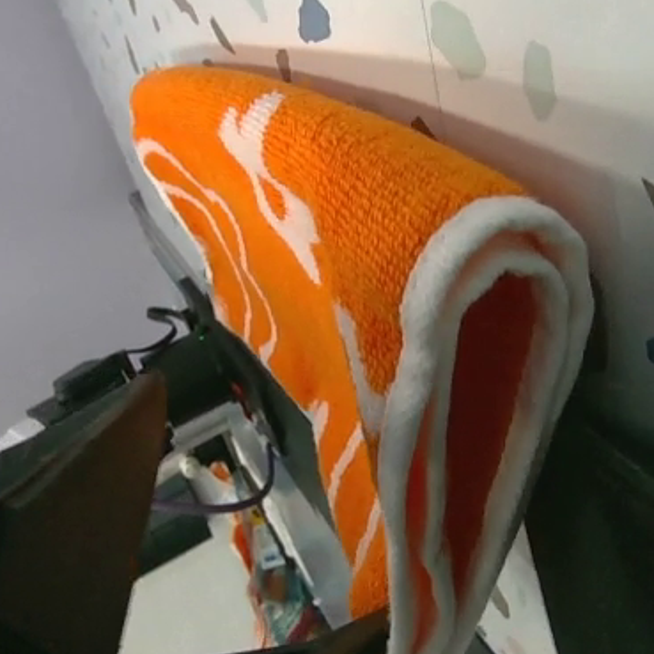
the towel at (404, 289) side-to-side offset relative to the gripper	Right 11 mm.
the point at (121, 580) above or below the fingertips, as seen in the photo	Below.
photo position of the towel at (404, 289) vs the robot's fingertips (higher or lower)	Higher.
